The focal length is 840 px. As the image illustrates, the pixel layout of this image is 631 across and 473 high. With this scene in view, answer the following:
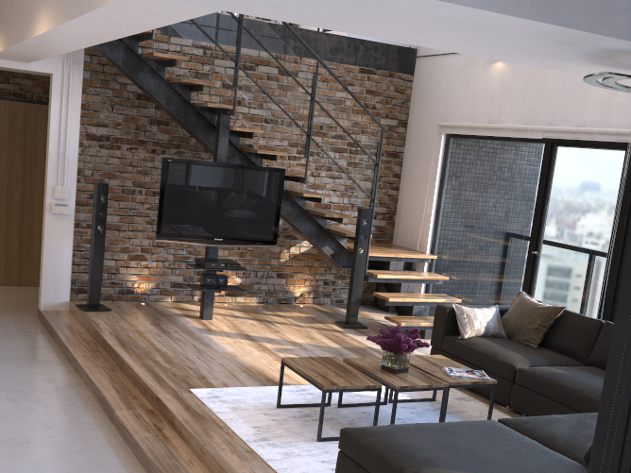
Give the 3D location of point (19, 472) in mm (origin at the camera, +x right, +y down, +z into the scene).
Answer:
(-1644, 1309, 4537)

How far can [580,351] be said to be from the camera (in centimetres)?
641

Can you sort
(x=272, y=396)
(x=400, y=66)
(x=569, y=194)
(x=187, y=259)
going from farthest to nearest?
(x=400, y=66), (x=187, y=259), (x=569, y=194), (x=272, y=396)

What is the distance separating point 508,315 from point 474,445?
2.95m

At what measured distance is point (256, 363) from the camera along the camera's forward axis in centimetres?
665

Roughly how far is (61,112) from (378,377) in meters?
4.36

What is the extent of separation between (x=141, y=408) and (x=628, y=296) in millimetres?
4009

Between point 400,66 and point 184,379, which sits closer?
point 184,379

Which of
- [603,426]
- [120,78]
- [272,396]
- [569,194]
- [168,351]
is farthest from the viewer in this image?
[120,78]

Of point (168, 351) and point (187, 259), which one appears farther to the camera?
point (187, 259)

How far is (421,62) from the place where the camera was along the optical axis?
9517mm

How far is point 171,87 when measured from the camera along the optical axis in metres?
7.89

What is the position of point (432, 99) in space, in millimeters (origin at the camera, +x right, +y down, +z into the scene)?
(1270, -1485, 9297)

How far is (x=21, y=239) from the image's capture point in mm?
9622

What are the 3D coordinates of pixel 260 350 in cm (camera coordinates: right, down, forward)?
(-47, 97, 707)

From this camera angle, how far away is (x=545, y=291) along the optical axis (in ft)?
25.2

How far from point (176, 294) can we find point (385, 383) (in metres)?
4.00

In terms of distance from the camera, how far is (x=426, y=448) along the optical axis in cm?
396

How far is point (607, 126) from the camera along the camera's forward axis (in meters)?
7.04

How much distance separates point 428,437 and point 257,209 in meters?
4.18

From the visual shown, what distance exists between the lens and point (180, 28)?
739 centimetres

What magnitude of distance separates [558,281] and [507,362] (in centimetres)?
167

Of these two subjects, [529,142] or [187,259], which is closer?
[529,142]
